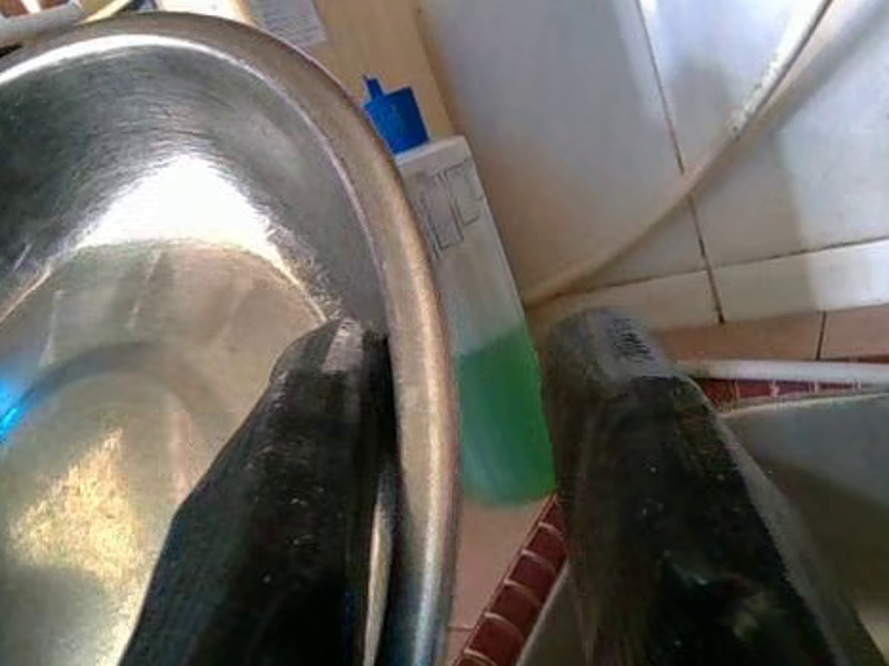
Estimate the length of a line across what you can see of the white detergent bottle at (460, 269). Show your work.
Real span ≈ 18.2 cm
Endpoints: (421, 120), (521, 500)
Apparent span = √((521 − 421)² + (500 − 120)²) = 393 px
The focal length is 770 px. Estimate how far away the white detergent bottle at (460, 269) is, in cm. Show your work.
Depth = focal length × real span ÷ apparent span = 770 × 18.2 ÷ 393 = 35.7 cm
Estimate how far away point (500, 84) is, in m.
0.47
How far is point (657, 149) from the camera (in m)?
0.44
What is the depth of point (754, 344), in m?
0.43
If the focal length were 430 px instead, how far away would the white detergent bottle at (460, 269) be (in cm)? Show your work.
Depth = focal length × real span ÷ apparent span = 430 × 18.2 ÷ 393 = 19.9 cm
